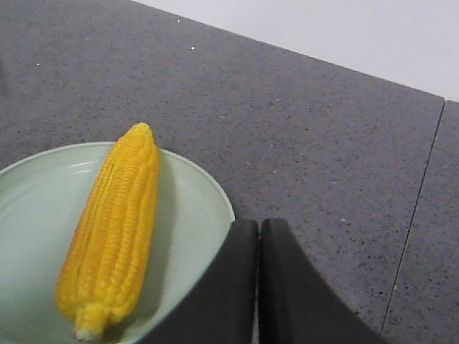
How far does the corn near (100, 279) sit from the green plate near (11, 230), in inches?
3.8

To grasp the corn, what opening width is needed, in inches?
2.0

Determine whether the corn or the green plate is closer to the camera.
corn

